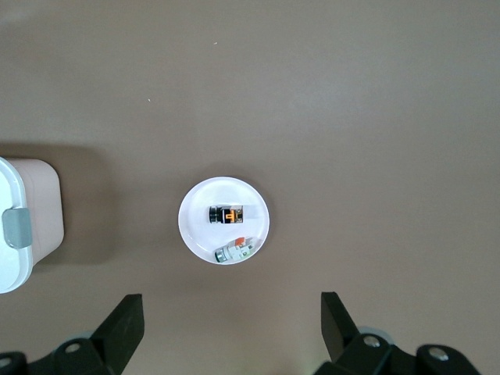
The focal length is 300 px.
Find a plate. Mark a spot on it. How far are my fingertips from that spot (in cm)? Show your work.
Where the fingertips would meet: pixel (231, 298), depth ≈ 16.4 cm
Plate: pixel (195, 221), depth ≈ 62.7 cm
Forward = object depth - fingertip depth = 62.7 - 16.4 = 46.3 cm
Right of the fingertips ≈ -10.5 cm
Down from the fingertips ≈ 0.8 cm
Distance = √(forward² + right² + down²) = √(46.3² + (-10.5)² + 0.8²) = 47.5 cm
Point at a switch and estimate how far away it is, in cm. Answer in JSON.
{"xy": [226, 213], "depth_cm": 59.2}
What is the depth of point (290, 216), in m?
0.624
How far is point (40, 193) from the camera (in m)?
0.534
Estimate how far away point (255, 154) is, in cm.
60.3
